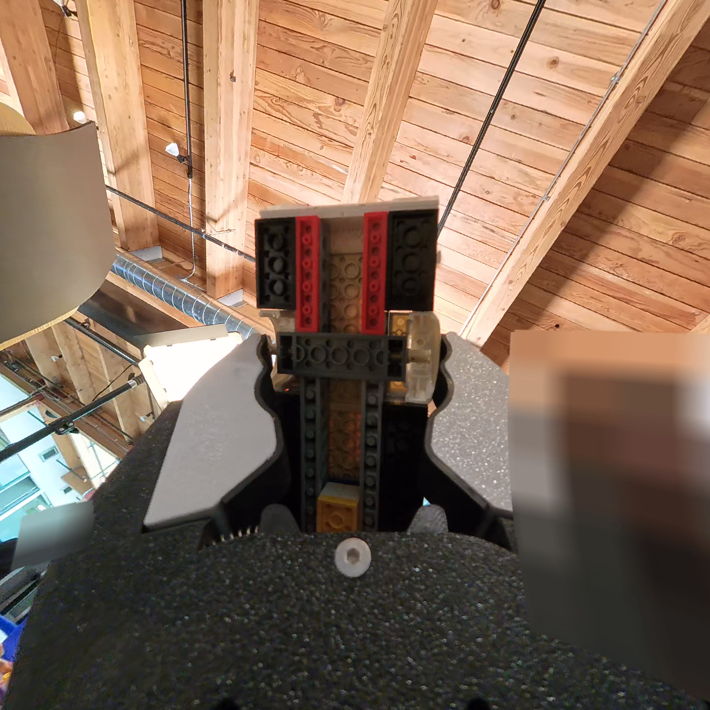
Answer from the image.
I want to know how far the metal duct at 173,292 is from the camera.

2751 millimetres

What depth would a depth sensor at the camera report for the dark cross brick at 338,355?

109 millimetres

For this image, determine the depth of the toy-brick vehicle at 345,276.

112 millimetres

